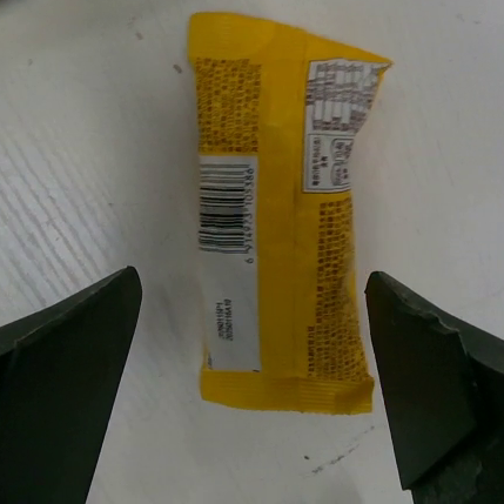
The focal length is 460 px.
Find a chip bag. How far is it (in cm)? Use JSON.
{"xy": [286, 93], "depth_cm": 13.5}
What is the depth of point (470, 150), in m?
0.17
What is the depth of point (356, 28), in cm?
15.2
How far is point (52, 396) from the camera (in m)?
0.09
